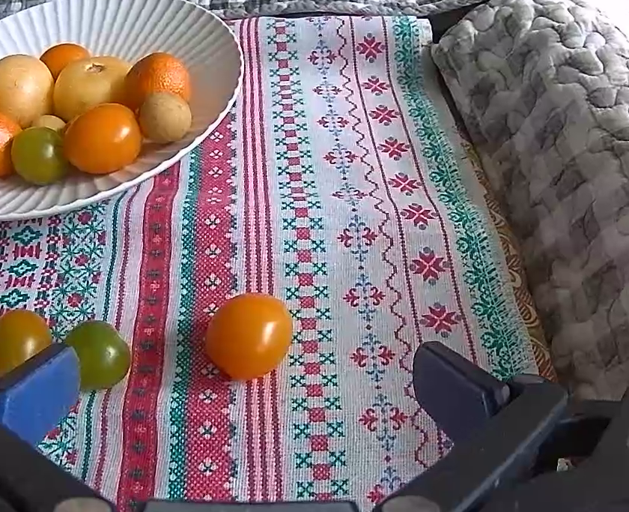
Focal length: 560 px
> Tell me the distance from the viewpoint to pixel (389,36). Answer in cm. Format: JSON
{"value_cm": 33.7}
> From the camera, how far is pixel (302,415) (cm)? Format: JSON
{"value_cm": 20.7}
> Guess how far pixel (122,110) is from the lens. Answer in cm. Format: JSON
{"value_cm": 24.3}
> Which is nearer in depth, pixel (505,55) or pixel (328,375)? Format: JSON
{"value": "pixel (328,375)"}
